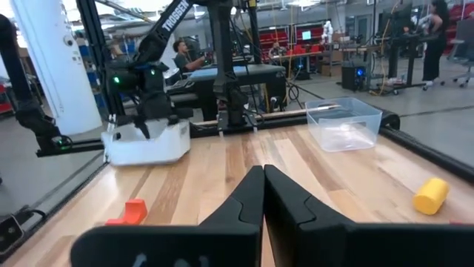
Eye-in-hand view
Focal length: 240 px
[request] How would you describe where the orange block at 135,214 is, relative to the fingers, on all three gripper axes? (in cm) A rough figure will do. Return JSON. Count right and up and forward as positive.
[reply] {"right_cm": -18, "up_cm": -20, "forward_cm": 22}
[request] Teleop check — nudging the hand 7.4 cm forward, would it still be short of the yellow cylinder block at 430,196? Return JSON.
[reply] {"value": true}
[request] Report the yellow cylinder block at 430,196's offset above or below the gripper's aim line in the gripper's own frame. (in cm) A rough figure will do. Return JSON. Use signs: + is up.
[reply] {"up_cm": -14}
